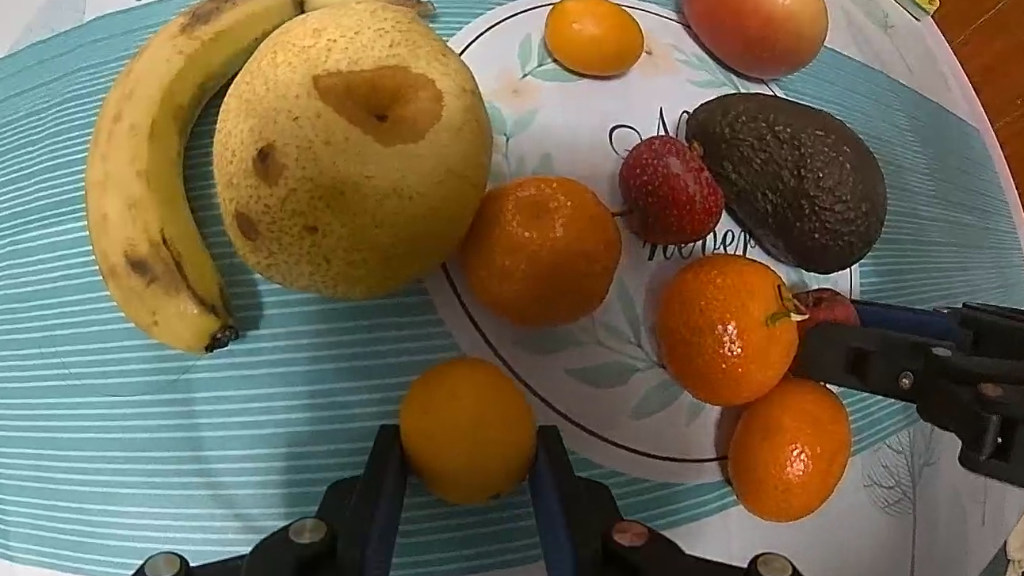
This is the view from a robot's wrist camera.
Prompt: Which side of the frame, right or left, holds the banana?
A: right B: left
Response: B

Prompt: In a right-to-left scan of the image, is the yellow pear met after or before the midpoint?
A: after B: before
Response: A

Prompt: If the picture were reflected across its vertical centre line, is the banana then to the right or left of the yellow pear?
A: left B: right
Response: B

